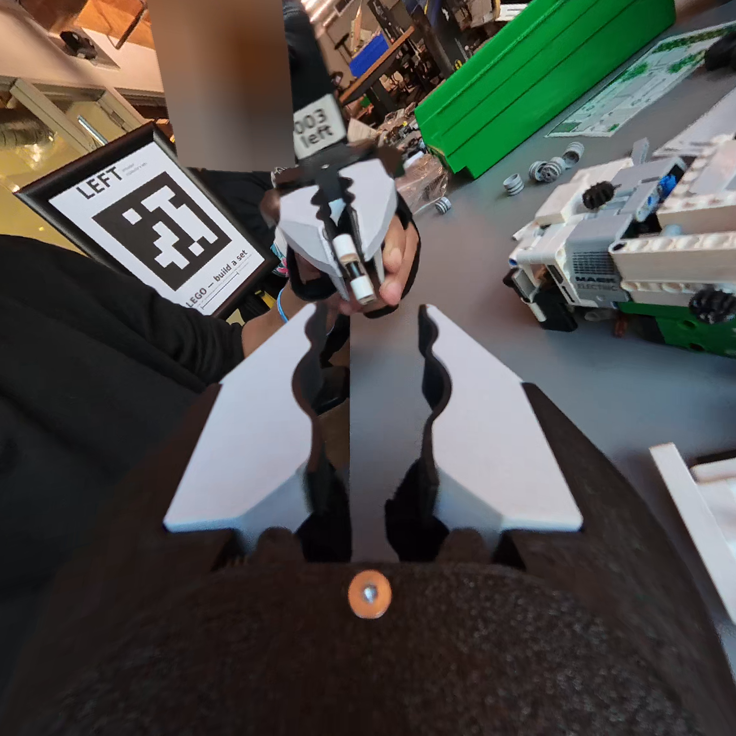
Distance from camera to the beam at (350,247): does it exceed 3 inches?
Yes
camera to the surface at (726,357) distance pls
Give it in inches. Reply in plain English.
The depth at the surface at (726,357) is 6 inches.
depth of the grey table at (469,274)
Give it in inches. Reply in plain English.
In camera coordinates, the grey table at (469,274) has a depth of 13 inches.
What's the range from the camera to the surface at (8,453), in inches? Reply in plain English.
The estimated depth of the surface at (8,453) from the camera is 9 inches.
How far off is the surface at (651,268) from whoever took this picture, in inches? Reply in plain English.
The camera sees the surface at (651,268) at a depth of 5 inches.
